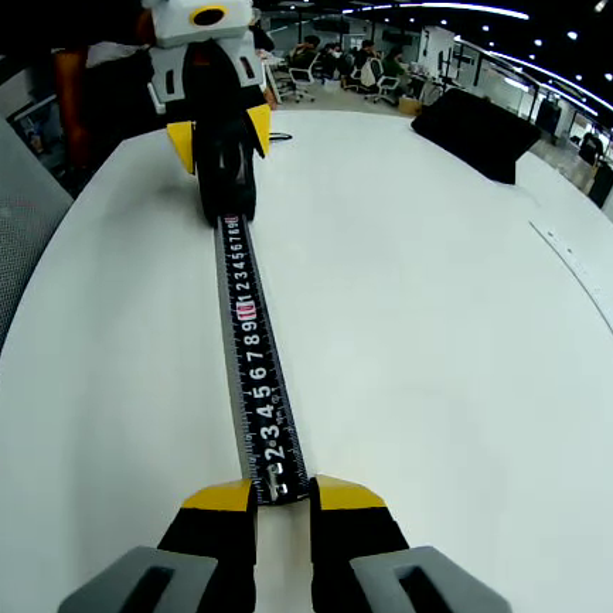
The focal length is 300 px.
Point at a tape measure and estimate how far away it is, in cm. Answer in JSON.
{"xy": [268, 433], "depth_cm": 13.0}
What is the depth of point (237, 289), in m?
0.176
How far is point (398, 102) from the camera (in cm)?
333.4
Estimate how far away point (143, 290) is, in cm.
19.8
